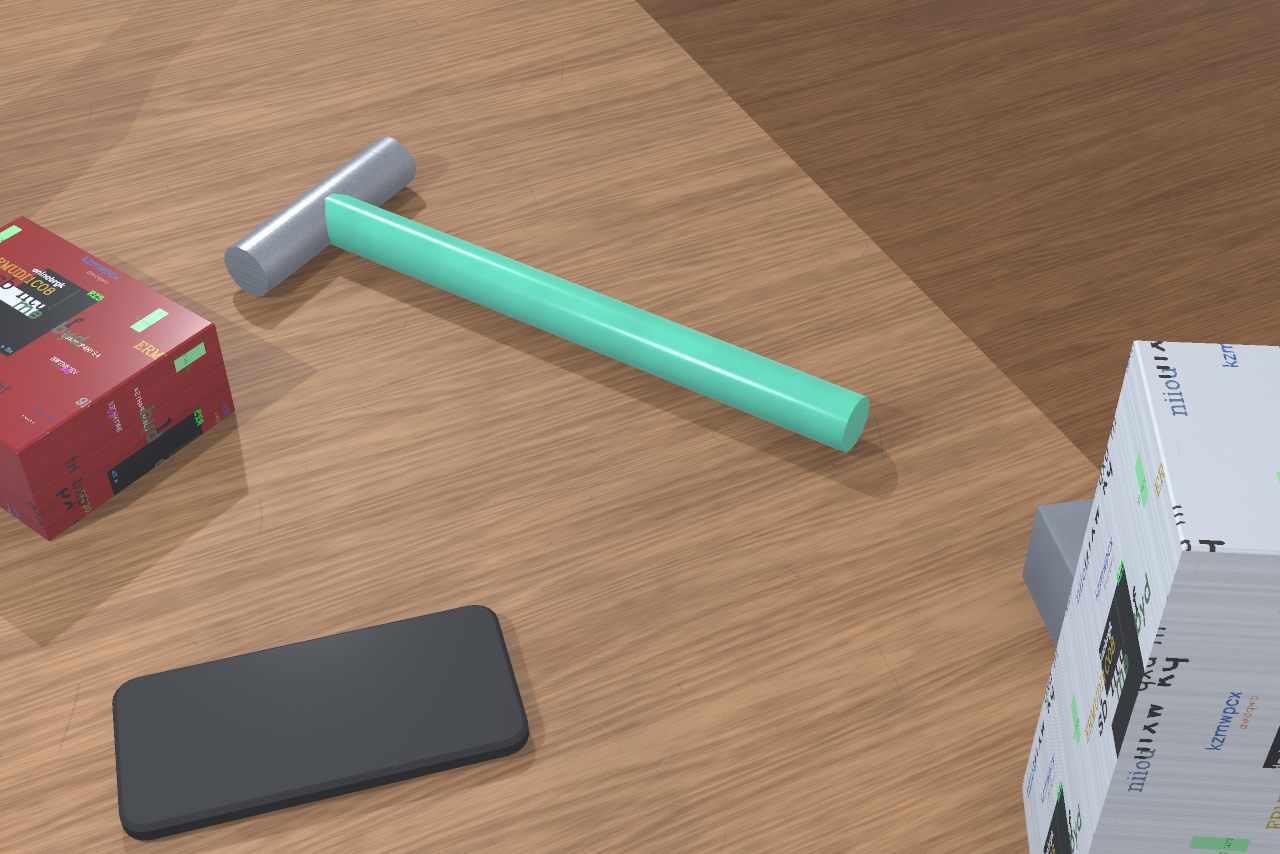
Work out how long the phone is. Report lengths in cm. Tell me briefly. Best guess, 14.0 cm.
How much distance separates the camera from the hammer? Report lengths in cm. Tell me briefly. About 73.4 cm from the camera.
